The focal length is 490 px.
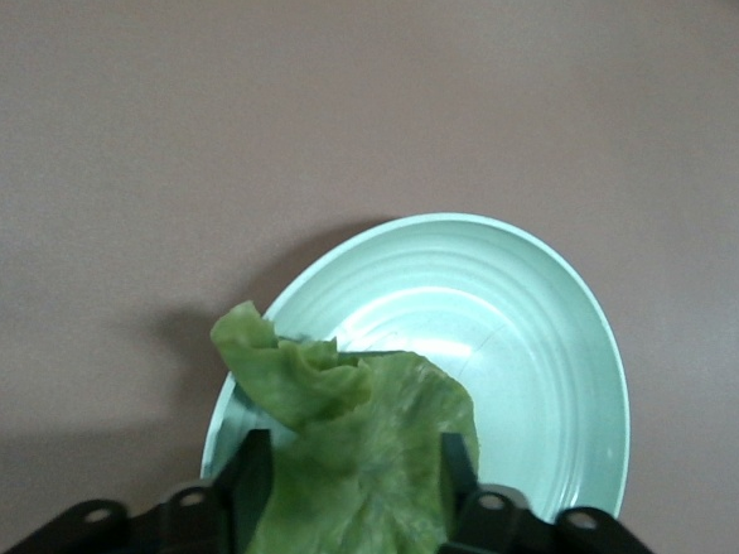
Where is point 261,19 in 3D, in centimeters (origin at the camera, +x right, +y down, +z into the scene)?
(-4.2, -10.0, 19.2)

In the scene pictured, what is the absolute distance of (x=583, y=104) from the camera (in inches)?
10.21

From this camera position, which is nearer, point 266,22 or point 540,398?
point 266,22

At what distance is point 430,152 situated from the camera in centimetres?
22.0

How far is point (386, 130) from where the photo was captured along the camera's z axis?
0.695ft

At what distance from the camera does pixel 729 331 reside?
0.30 m

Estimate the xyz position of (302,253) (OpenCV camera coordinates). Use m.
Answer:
(-0.027, -0.009, 0.195)

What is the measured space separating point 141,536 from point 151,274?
0.09 meters

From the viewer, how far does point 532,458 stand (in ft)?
0.74

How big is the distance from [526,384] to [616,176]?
0.429ft

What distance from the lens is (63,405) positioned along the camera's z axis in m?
0.16

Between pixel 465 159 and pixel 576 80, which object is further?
pixel 576 80

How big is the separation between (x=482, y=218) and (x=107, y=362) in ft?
0.48

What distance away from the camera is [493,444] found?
0.22 metres

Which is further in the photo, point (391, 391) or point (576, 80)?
point (576, 80)

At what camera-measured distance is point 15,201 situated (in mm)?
159

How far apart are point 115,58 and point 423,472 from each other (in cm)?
18.4

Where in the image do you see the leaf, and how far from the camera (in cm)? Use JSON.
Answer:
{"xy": [357, 444], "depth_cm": 16.6}

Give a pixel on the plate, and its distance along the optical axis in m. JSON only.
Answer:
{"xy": [534, 343], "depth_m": 0.224}
